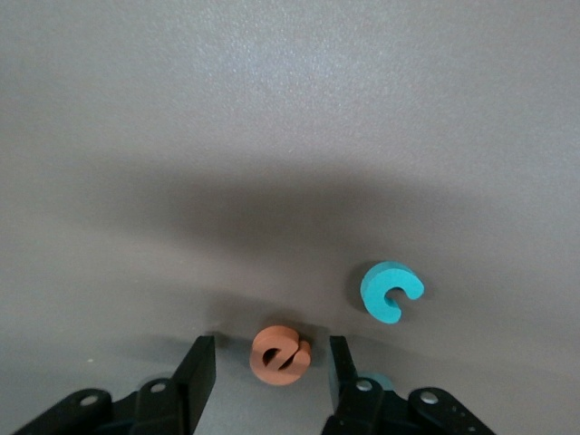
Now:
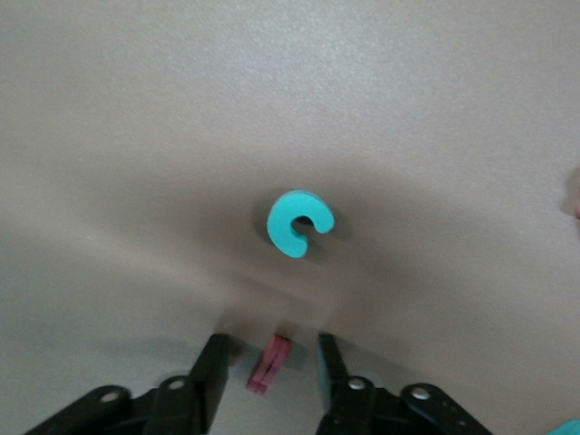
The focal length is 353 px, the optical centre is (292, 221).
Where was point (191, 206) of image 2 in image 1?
[289, 289]
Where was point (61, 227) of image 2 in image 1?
[169, 323]
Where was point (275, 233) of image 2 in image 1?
[371, 304]
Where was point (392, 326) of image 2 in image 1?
[481, 367]
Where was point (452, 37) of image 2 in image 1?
[515, 112]
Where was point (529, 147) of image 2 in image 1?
out of view
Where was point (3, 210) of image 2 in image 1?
[114, 315]
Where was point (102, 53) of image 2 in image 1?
[196, 168]
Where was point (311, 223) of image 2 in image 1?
[403, 291]
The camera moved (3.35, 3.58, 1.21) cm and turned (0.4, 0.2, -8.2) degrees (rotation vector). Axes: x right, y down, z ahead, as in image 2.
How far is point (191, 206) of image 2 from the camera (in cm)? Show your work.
In image 1: (289, 289)
Lens distortion: small
With the camera's turn undone = (289, 289) rotated by (-0.4, -0.2, 8.2) degrees = (278, 290)
Shift in x = 278 - 191 = 87 px
Pixels from centre = 278 - 292 = -14 px
Depth = (focal length * move right - pixels from centre * move ahead) / shift = (353 * 3.35 - (-14) * 1.21) / 87 = (1182.55 - (-16.94)) / 87 = 1199.49 / 87 = 13.8 cm
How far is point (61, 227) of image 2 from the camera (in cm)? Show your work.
In image 1: (169, 323)
Lens distortion: small
With the camera's turn undone = (169, 323) rotated by (-0.4, -0.2, 8.2) degrees = (154, 307)
Shift in x = 154 - 61 = 93 px
Pixels from centre = 154 - 292 = -138 px
Depth = (focal length * move right - pixels from centre * move ahead) / shift = (353 * 3.35 - (-138) * 1.21) / 93 = (1182.55 - (-166.98)) / 93 = 1349.53 / 93 = 14.5 cm
